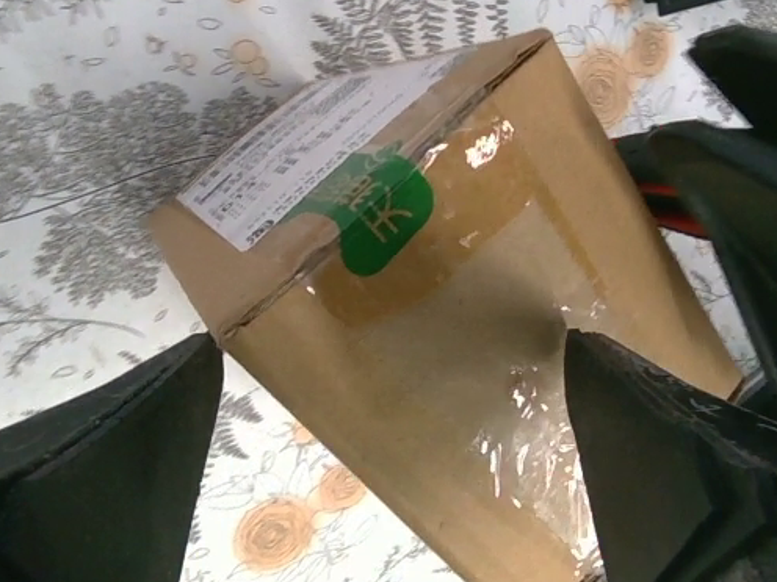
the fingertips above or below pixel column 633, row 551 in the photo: above
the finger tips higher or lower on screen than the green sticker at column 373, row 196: lower
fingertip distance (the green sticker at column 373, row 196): 1.5 inches
